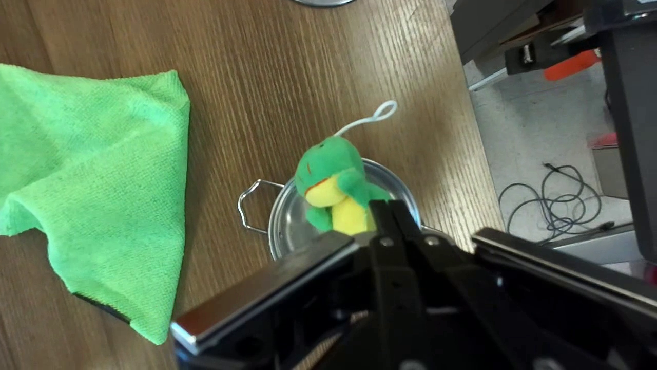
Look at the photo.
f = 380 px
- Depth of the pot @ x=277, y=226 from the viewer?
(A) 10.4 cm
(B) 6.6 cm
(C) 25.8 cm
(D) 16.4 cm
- (C) 25.8 cm
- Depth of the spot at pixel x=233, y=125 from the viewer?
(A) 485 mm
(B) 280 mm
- (B) 280 mm
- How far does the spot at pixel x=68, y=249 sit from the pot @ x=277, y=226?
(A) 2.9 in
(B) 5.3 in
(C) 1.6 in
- (B) 5.3 in
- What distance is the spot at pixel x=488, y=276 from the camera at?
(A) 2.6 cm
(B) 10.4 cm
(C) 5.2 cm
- (B) 10.4 cm
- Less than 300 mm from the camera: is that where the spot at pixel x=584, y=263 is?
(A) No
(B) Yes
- (B) Yes
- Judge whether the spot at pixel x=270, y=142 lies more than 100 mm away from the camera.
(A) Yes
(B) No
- (A) Yes
